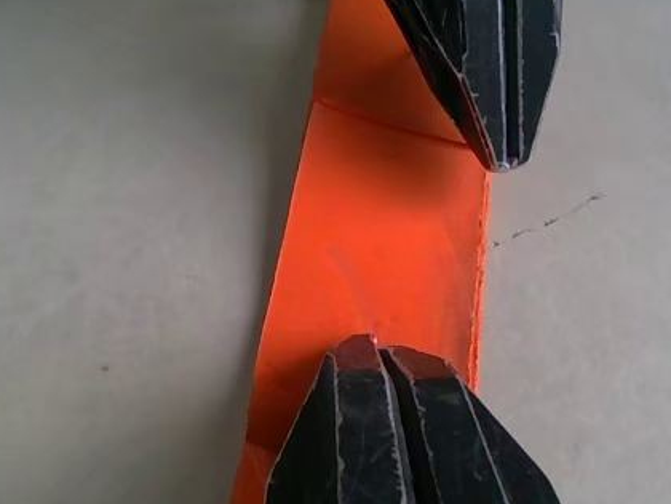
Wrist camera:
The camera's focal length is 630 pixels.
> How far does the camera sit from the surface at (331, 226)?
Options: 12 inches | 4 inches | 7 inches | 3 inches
4 inches
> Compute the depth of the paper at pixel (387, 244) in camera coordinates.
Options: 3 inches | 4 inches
4 inches
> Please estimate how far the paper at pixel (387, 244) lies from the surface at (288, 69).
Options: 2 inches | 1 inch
2 inches
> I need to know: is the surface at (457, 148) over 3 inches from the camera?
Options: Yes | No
Yes
